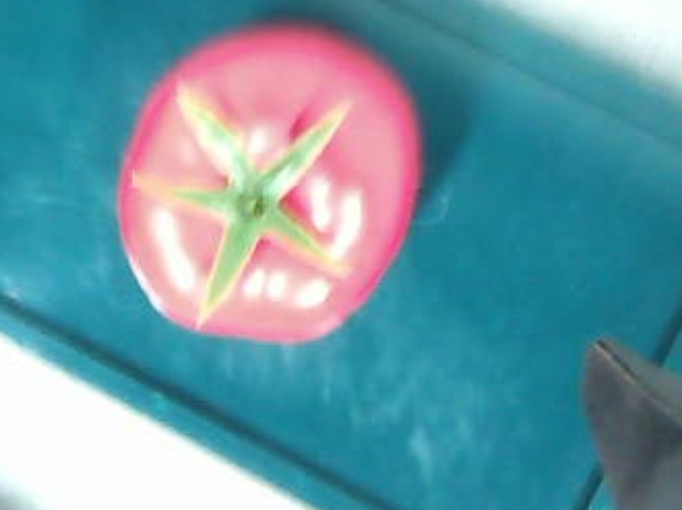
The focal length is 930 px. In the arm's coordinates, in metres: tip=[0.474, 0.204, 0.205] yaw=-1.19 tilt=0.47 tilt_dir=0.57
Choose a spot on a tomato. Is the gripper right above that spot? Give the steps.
Tomato: pixel (271, 168)
Going straight down, the gripper lands at: (278, 310)
Error right in the image ~ -0.001 m
Error up in the image ~ 0.033 m
Image right, in the arm's axes = (cos(yaw), sin(yaw)) = (cos(-1.19), sin(-1.19)) = (0.372, -0.928)
Image up, in the arm's axes = (-sin(yaw), cos(yaw)) = (0.928, 0.372)
Move = error right * image right + error up * image up = -0.001 * (0.372, -0.928) + 0.033 * (0.928, 0.372) = (0.030, 0.013) m
Target = tip + move = (0.474, 0.204) + (0.030, 0.013) = (0.504, 0.217) m
Distance to move = sqrt(0.030**2 + 0.013**2) = 0.033 m
Lined up (within 0.02 m)? 0.033 >= 0.02, so no
